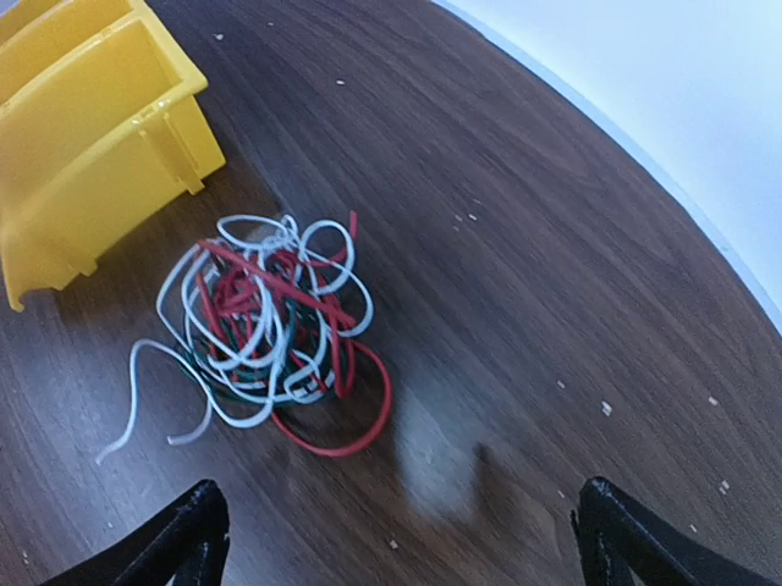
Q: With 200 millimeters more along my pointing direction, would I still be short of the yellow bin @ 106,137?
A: no
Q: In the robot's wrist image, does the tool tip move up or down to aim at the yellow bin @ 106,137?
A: up
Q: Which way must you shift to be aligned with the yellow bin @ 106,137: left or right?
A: left
